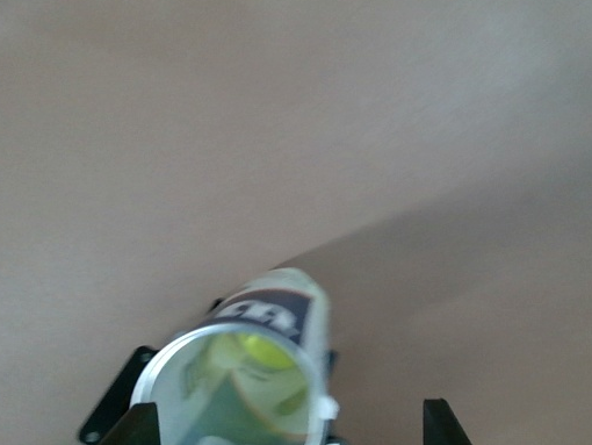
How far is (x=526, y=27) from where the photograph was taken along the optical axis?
0.357 metres

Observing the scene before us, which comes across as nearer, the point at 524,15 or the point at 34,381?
the point at 524,15

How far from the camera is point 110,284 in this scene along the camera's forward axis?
1.287ft

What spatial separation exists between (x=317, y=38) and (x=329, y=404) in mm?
287

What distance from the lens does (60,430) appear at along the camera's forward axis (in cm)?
40.3

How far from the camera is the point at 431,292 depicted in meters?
0.373

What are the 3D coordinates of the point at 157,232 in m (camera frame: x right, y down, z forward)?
(-0.117, 0.009, 0.387)

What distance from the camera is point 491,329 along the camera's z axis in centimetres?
37.1

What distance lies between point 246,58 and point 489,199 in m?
0.230

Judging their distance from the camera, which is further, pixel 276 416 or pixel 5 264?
pixel 5 264

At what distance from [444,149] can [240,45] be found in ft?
0.610

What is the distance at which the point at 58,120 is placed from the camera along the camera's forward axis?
38.8 cm

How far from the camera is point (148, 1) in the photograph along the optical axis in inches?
14.85

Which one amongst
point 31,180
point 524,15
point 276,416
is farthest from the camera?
point 31,180

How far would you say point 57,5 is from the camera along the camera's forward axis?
0.382 meters

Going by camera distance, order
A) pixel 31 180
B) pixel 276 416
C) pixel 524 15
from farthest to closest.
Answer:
pixel 31 180 → pixel 524 15 → pixel 276 416

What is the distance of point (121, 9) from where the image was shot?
0.379 metres

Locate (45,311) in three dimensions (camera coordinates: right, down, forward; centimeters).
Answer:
(-21.7, 7.8, 39.8)

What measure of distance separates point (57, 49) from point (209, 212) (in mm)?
181

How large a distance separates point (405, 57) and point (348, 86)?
0.051 m

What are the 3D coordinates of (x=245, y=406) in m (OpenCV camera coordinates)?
(-0.028, 0.102, 0.247)

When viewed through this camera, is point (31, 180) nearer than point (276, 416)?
No

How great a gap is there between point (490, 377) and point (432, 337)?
0.062m
